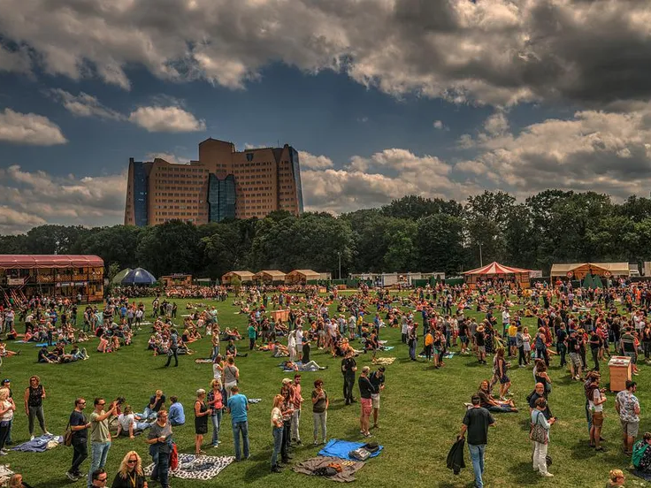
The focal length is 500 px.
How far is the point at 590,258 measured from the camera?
67.7 meters

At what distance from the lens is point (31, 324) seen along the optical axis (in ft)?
95.1

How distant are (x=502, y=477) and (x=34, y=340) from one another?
26.4 m

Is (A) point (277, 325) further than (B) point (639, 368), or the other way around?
(A) point (277, 325)

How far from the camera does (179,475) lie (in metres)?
9.85

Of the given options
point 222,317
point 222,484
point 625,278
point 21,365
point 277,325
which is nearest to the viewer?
point 222,484

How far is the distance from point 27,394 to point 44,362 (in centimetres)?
1118

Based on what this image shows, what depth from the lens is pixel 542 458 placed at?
30.7 ft

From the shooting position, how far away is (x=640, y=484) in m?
8.87

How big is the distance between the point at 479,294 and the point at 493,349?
70.6ft

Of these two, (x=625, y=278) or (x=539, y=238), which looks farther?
(x=539, y=238)

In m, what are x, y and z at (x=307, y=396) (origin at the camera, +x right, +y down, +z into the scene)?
(-0.56, 4.79, 15.55)

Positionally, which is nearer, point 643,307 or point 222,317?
point 643,307

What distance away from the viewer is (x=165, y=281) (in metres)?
78.7

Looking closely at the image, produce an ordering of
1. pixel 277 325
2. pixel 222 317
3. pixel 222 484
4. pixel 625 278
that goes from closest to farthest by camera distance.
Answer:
pixel 222 484 < pixel 277 325 < pixel 222 317 < pixel 625 278

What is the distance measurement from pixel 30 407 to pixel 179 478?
4.78 meters

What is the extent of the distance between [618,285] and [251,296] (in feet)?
109

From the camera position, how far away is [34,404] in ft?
39.3

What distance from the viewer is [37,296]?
48299 mm

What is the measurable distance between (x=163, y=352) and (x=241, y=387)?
7.84m

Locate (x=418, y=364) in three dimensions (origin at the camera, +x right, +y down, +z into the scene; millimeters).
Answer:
(3685, 4764, 19421)

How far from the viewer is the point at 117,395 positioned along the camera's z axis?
52.9 feet

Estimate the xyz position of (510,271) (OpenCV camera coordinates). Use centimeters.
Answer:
(1890, 285, 4997)
